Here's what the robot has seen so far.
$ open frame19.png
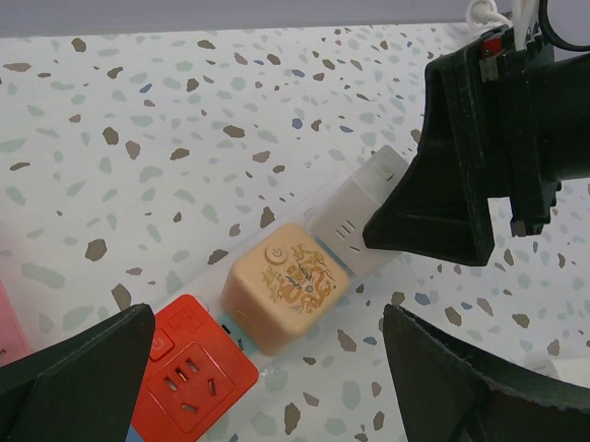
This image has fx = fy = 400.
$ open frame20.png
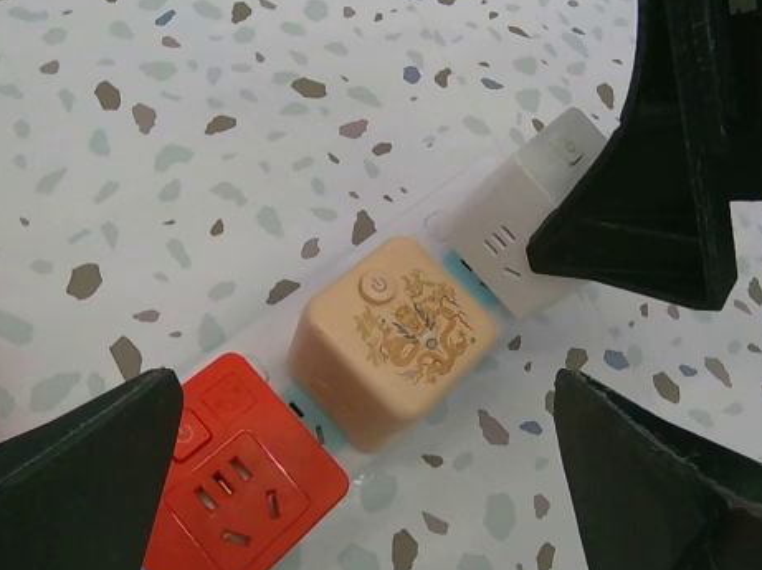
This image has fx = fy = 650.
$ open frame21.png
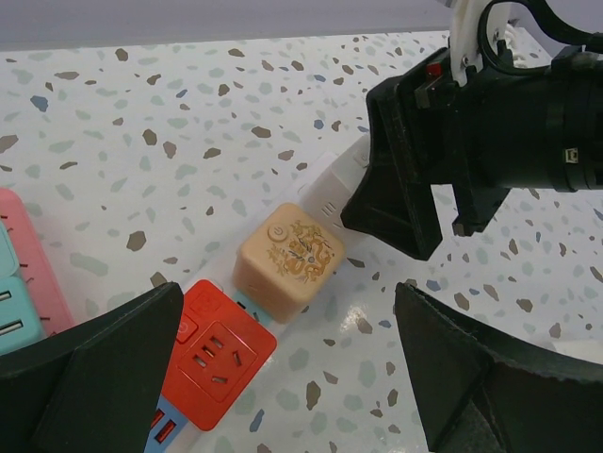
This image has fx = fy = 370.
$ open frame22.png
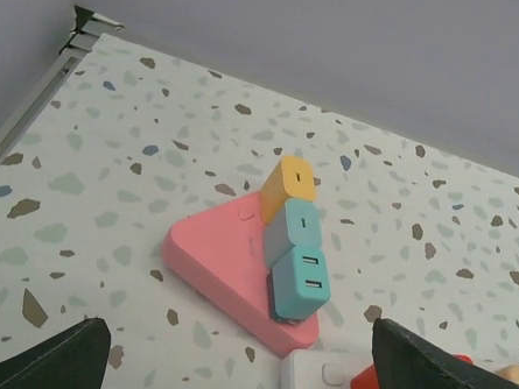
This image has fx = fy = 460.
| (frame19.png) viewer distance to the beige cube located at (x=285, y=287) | 8.9 inches |
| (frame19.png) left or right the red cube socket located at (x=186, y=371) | Left |
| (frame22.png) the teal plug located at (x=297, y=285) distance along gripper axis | 3.9 inches |
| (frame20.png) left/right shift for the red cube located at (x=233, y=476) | 1.6 inches to the left |
